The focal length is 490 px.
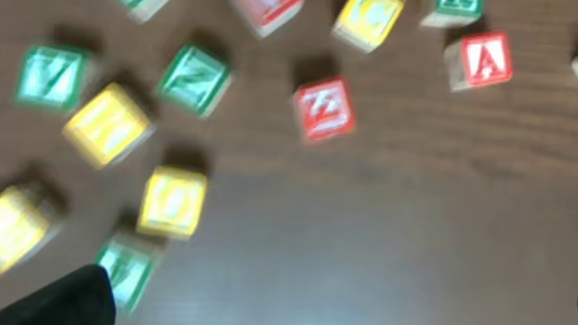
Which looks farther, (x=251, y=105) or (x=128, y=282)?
(x=251, y=105)

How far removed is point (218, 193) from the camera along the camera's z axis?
309mm

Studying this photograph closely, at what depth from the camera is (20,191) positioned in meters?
0.286

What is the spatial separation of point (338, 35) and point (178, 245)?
6.49 inches

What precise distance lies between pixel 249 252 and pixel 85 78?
0.140m

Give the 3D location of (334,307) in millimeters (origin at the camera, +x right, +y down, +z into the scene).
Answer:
(30, 92, 317)

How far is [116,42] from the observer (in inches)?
11.80

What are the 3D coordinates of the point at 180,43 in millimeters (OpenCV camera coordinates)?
(-66, -73, 301)

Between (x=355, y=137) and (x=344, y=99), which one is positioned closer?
(x=344, y=99)

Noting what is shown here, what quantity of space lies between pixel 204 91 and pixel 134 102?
55 mm

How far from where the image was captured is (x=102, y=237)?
30.7 centimetres

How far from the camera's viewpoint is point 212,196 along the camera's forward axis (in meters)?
0.309

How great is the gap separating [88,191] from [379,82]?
0.190 m

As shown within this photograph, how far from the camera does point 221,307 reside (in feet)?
1.029

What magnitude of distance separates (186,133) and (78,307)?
220mm

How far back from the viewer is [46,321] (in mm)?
82

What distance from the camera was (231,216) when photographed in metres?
0.310

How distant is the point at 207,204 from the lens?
1.013 ft

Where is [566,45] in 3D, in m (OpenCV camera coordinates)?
(0.193, -0.081, 0.312)

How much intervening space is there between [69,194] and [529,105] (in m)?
0.300
